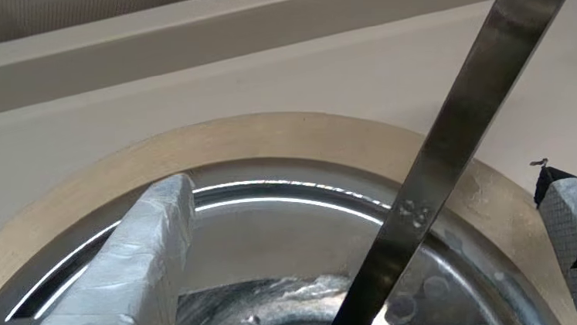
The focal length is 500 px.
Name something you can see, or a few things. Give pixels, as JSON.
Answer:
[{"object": "steel ladle handle", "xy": [449, 152]}]

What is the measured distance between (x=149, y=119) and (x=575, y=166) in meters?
0.194

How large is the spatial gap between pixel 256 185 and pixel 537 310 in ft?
0.398

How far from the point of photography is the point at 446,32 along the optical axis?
246 mm

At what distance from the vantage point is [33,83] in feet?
0.805

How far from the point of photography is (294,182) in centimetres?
21.3

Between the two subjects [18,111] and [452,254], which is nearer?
[452,254]

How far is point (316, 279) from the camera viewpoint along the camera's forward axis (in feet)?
0.629

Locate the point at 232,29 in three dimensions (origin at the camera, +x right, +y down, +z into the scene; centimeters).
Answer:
(-2.5, -6.1, 23.9)

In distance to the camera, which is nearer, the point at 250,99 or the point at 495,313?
the point at 495,313

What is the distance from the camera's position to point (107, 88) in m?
0.256

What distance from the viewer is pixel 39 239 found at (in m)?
0.214

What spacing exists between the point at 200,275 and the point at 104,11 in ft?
0.462

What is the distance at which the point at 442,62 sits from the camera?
0.782 feet

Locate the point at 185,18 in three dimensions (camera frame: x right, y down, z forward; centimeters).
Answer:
(-4.5, -6.3, 23.2)

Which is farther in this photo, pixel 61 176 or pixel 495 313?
pixel 61 176

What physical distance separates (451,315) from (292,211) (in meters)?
0.076

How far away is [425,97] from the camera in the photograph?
231mm
